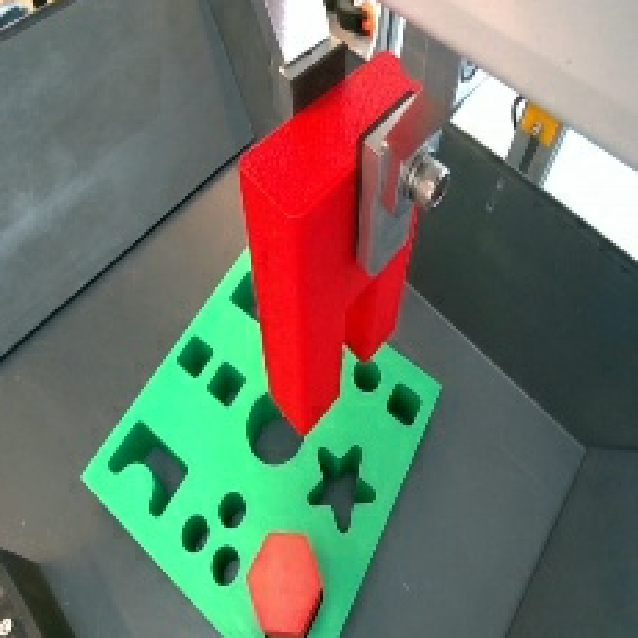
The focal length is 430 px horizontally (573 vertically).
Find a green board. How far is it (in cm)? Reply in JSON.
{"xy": [203, 462], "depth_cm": 36.8}
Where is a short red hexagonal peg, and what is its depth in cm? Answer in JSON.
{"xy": [283, 578], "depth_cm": 28.6}
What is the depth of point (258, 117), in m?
0.58
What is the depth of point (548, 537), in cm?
39.6
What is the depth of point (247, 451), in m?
0.37
